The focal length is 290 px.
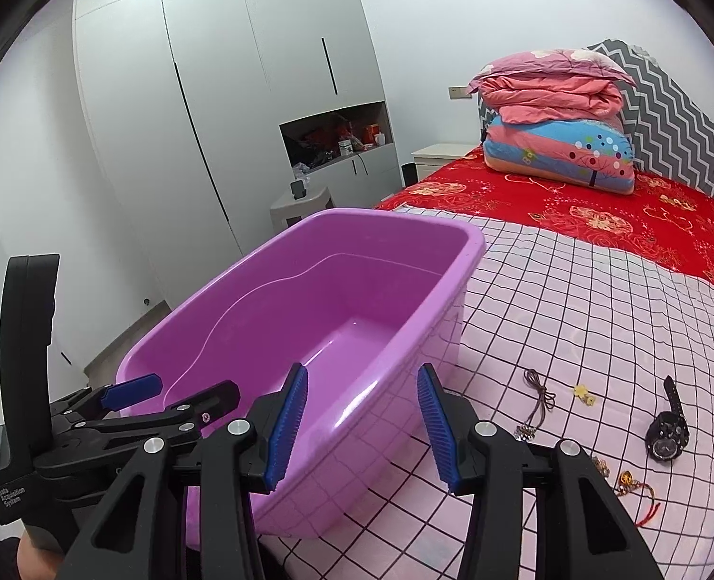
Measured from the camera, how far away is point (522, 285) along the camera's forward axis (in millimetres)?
463

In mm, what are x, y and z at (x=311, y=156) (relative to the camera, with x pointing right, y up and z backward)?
(-333, 970, -1954)

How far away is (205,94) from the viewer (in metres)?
1.13

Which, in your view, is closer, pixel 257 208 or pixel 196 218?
pixel 196 218

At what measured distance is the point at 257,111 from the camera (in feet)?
4.53

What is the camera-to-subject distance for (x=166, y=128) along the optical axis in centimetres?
106.6

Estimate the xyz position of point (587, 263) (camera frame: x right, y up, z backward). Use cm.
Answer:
(48.3, 6.3, -47.1)

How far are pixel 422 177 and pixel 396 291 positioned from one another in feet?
5.47

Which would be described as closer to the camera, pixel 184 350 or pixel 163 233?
pixel 184 350

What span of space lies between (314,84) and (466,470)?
2.07 m

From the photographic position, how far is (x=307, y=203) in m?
1.36

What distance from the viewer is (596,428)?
232 mm

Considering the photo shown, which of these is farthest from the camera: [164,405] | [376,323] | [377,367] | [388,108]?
[388,108]

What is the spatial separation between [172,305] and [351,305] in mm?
1372

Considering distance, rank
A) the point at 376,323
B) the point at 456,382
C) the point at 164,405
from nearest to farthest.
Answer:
the point at 164,405 → the point at 456,382 → the point at 376,323

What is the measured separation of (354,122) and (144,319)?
233.9 centimetres

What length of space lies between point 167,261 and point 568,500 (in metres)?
1.66

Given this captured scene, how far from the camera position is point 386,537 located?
210mm

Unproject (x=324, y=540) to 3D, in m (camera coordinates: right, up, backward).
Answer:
(-0.036, -0.256, -0.217)

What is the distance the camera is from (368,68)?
5.895 ft

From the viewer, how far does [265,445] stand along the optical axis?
2.89 inches

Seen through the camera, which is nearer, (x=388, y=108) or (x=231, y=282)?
(x=231, y=282)

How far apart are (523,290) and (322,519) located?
18.06 inches
